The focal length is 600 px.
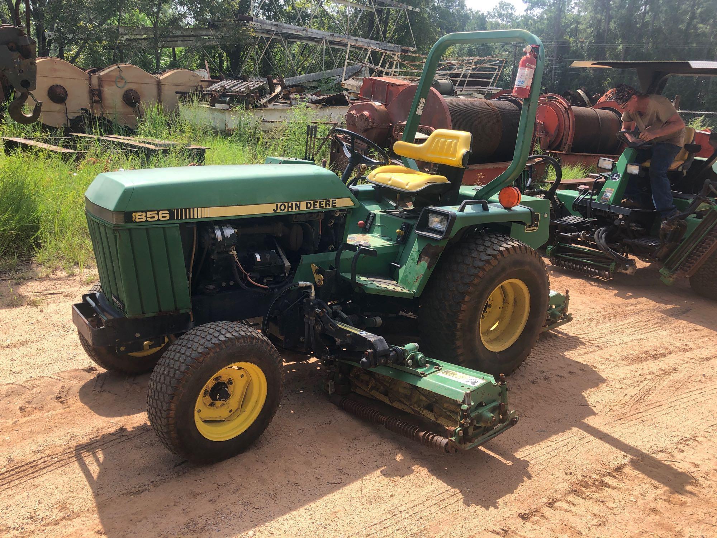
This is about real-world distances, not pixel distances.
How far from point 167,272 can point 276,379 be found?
77 centimetres

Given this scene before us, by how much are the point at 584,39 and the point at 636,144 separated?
34408 millimetres

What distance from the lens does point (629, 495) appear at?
292cm

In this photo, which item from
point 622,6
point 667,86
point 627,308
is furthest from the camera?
point 622,6

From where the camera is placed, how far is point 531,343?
412 centimetres

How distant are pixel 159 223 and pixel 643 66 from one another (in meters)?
5.35

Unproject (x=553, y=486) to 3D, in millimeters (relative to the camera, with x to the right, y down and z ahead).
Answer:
(959, 1066, 2959)

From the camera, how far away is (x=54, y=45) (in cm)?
1784

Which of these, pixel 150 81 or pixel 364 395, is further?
pixel 150 81

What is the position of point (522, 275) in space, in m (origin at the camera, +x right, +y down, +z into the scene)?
(1.07, 0.04, 3.92)

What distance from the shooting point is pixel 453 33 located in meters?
4.13

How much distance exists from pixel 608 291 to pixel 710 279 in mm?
981

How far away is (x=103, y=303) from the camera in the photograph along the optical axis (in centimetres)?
333

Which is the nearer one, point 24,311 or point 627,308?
point 24,311

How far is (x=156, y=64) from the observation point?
19.9 metres

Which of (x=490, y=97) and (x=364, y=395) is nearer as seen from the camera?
(x=364, y=395)

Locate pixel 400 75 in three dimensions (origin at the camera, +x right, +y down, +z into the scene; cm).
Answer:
(140, -640, 1998)

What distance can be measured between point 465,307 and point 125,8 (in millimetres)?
17951

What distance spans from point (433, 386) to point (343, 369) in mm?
694

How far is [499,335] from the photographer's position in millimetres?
4113

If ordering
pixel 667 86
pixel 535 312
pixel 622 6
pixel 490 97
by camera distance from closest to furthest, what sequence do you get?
pixel 535 312 < pixel 490 97 < pixel 667 86 < pixel 622 6

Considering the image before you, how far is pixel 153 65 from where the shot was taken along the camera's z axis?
2030 cm

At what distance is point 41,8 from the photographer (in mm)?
15789
